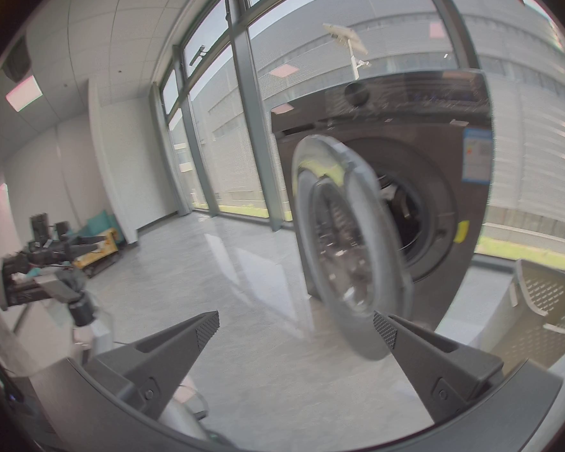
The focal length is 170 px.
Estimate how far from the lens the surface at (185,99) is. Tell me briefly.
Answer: Estimated at 1.88 m.
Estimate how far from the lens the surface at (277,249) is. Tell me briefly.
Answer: Estimated at 1.29 m.
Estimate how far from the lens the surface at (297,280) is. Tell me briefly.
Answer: Estimated at 0.92 m.
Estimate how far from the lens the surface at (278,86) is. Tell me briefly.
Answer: Estimated at 1.05 m.
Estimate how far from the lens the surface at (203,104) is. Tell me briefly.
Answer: Estimated at 1.75 m.
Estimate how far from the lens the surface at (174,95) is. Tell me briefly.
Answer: Estimated at 2.09 m.
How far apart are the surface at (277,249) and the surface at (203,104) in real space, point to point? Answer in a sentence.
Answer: I'd say 2.07 m.
